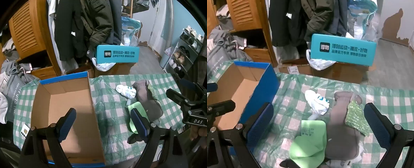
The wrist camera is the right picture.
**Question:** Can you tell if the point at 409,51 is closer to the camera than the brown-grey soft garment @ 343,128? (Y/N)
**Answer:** N

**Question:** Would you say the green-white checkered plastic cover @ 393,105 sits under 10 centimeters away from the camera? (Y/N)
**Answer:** N

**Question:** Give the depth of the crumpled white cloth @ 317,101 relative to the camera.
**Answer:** 32.2 centimeters

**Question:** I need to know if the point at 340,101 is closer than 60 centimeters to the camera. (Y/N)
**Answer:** Y

